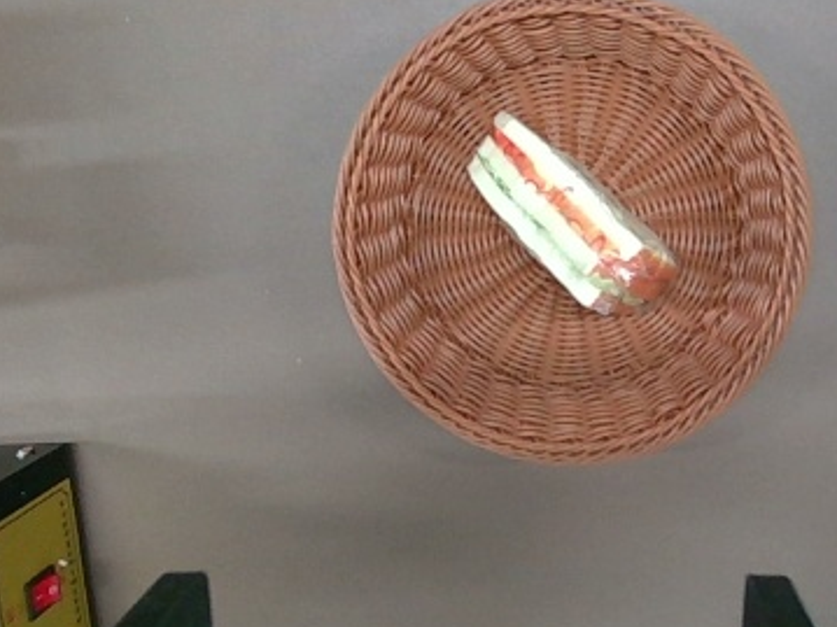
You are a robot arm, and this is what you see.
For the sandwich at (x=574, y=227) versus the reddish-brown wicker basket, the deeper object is the reddish-brown wicker basket.
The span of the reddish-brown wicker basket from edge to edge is 29 centimeters.
